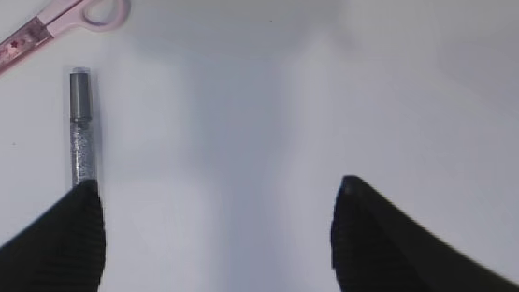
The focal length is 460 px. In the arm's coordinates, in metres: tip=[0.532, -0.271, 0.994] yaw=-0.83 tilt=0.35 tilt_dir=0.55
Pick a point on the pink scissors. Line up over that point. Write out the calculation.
Pink scissors: pixel (64, 14)
Spot straight below the gripper: (191, 106)
Offset right in the picture ≈ -0.083 m
Offset up in the picture ≈ 0.063 m
Picture right, in the arm's axes = (cos(yaw), sin(yaw)) = (cos(-0.83), sin(-0.83)) = (0.675, -0.738)
Picture up, in the arm's axes = (-sin(yaw), cos(yaw)) = (0.738, 0.675)
Move = offset right × picture right + offset up × picture up = -0.083 × (0.675, -0.738) + 0.063 × (0.738, 0.675) = (-0.010, 0.104) m
New position = tip + move = (0.532, -0.271) + (-0.010, 0.104) = (0.522, -0.167) m
Distance to move = √((-0.010)² + 0.104²) = 0.104 m
Lined up to begin with (within 0.02 m)? 0.104 ≥ 0.02, so no
